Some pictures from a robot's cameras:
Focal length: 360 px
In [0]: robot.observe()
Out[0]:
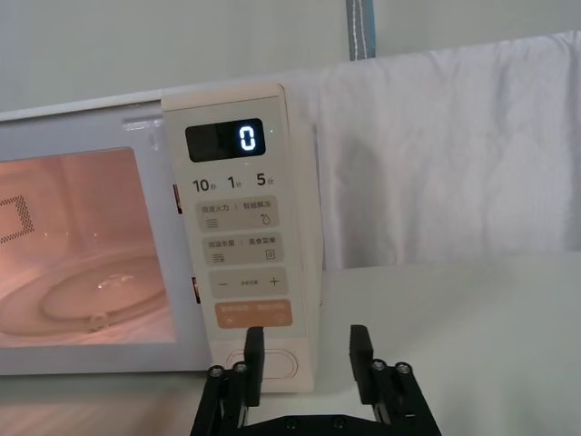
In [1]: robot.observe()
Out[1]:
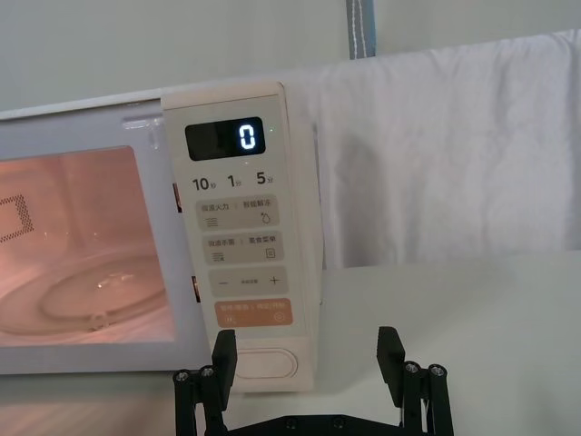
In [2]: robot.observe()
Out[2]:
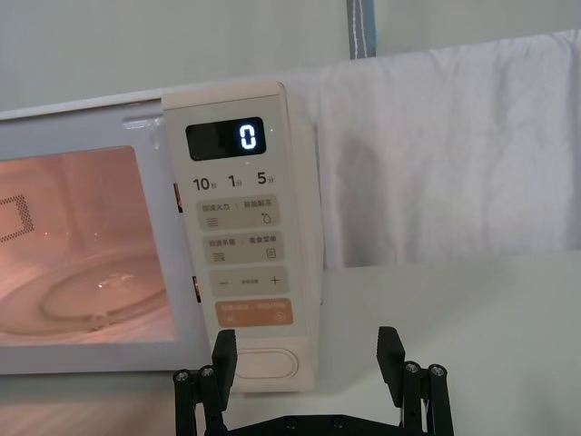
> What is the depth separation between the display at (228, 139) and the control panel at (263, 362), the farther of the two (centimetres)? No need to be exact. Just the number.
5
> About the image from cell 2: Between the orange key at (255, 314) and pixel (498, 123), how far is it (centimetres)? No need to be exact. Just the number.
49
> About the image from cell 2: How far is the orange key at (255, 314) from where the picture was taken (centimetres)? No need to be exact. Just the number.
27
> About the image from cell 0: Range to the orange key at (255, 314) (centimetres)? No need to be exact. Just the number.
27
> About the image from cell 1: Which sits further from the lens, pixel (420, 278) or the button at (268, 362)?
pixel (420, 278)
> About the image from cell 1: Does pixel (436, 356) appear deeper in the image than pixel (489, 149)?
no
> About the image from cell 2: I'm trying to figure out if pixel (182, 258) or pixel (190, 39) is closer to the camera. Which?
pixel (182, 258)
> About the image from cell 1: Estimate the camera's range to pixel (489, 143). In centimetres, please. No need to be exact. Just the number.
55
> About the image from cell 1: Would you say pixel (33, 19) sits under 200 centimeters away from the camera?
yes
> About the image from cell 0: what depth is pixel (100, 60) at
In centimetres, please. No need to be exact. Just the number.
75
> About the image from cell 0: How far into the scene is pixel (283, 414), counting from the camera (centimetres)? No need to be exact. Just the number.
29
